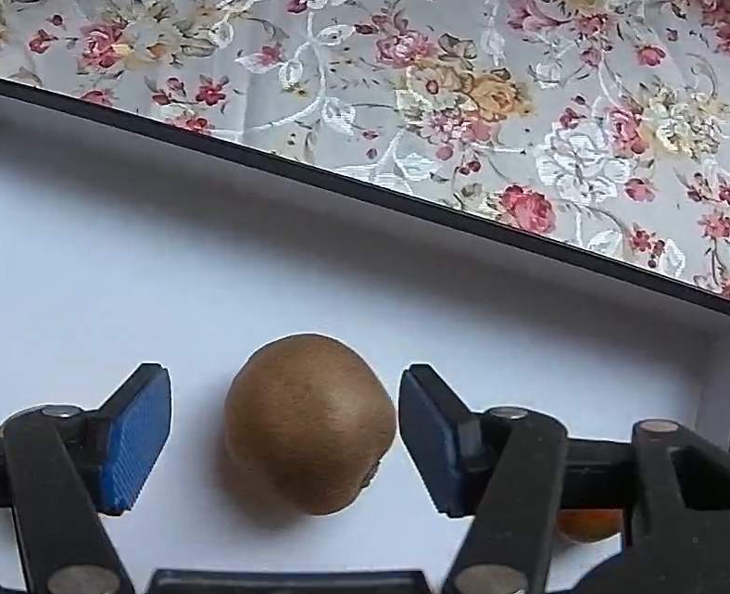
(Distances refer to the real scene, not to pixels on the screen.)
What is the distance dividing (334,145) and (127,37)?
10.7 centimetres

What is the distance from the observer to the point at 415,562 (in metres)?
0.234

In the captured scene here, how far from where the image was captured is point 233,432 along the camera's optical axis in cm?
21.0

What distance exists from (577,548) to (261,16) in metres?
0.258

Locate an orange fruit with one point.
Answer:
(590, 525)

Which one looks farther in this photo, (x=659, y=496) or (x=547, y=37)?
(x=547, y=37)

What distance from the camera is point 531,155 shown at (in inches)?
11.17

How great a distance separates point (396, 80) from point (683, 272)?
0.491ft

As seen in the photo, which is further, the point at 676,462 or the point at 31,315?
the point at 31,315

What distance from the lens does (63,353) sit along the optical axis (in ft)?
0.782

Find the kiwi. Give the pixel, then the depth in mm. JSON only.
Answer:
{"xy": [309, 423], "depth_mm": 202}

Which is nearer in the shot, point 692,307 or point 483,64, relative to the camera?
point 692,307

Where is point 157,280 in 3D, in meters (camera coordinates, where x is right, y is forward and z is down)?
(-0.077, 0.248, -0.005)

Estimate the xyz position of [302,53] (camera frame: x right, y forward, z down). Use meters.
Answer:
(-0.026, 0.285, -0.105)

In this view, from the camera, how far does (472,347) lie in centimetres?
25.3

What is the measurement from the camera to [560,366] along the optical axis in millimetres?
255

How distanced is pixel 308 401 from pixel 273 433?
0.014 m

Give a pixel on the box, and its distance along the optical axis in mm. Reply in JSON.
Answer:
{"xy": [136, 255], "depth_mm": 250}

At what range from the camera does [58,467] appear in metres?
0.081

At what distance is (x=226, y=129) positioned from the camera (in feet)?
0.886
